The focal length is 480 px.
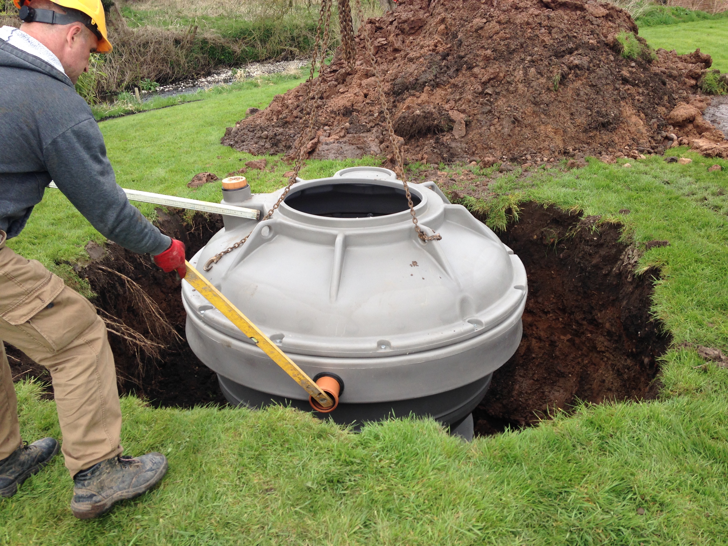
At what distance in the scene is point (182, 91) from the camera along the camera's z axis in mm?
14031

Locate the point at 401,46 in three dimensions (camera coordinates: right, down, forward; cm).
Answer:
(59, -354, 752)

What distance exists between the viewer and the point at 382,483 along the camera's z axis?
2070mm

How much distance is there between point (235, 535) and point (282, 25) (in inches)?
779

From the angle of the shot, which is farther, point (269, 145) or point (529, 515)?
point (269, 145)

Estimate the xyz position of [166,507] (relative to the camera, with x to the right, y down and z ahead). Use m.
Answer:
(-0.82, 0.98, 2.01)

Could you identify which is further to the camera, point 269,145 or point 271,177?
point 269,145

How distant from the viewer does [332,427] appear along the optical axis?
238cm

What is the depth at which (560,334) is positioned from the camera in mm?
4488

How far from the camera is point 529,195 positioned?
485 cm

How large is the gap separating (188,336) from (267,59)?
58.3 feet

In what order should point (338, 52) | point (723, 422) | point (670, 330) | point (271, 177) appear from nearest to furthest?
1. point (723, 422)
2. point (670, 330)
3. point (271, 177)
4. point (338, 52)

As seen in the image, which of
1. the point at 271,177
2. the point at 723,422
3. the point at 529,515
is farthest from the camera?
the point at 271,177

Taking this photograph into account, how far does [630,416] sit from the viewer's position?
2.40 m

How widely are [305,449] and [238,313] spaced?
708 mm

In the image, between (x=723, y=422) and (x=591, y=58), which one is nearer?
(x=723, y=422)

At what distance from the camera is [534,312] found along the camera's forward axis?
4.66 meters

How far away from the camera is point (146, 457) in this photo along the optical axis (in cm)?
215

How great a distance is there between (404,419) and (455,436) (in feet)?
0.85

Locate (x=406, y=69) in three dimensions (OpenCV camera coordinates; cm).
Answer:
(61, -290, 685)

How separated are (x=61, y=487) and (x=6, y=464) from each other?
0.85 ft

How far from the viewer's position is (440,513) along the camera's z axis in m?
1.93

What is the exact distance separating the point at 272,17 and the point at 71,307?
19.3 meters
